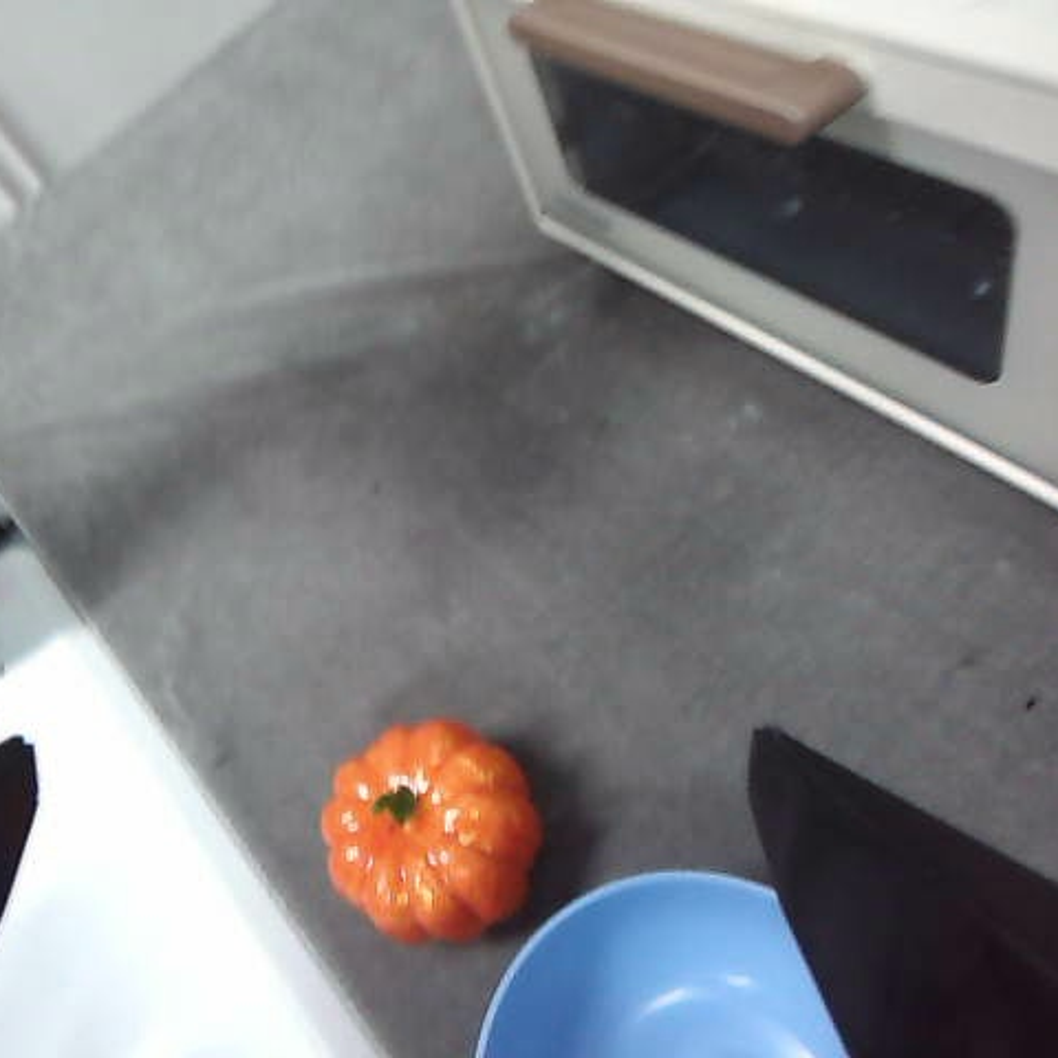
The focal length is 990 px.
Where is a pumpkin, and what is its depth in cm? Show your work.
Pixel: (430, 827)
Edges: (320, 830), (543, 830)
Size in the image = 543 - 320 = 223 px
Real size ≈ 8.4 cm
Depth = focal length · real size / size in the image = 990 · 8.4 / 223 = 37.3 cm
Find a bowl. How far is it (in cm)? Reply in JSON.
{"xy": [662, 970], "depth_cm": 33.8}
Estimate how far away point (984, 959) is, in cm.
8.0
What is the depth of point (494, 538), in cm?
47.5
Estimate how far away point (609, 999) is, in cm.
33.9
